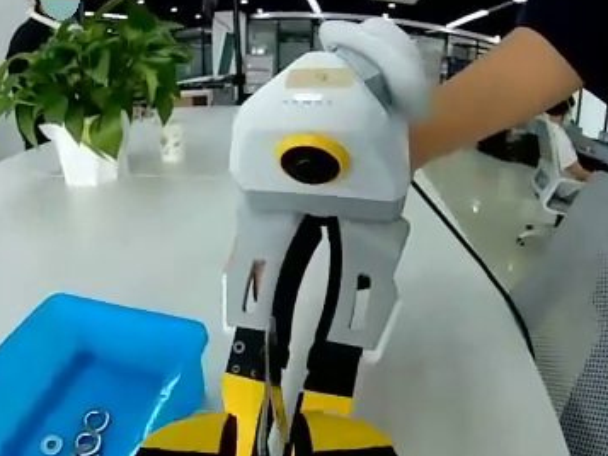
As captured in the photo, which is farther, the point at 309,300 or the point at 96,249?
the point at 96,249

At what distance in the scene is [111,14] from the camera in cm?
48.3

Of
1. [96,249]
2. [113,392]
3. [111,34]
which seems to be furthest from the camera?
[111,34]

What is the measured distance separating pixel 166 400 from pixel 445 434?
16.6 cm

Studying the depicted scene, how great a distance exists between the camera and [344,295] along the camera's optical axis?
156 mm

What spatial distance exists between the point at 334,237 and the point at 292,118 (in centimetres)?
6.9

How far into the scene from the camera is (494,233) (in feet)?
7.741

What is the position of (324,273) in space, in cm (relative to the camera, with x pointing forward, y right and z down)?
(35.1, 2.0, 4.4)

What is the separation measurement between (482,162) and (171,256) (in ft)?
15.947

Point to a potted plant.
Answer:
[89, 80]

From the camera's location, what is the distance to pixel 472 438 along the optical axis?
0.180m

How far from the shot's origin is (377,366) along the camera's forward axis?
0.786 feet

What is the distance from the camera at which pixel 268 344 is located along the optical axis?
0.153 m

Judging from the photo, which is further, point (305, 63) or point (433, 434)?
point (433, 434)

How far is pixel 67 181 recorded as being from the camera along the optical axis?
57.8 cm

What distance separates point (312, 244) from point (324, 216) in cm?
1.6

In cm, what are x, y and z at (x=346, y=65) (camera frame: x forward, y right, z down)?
(13.1, 1.8, -6.4)

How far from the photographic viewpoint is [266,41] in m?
5.143
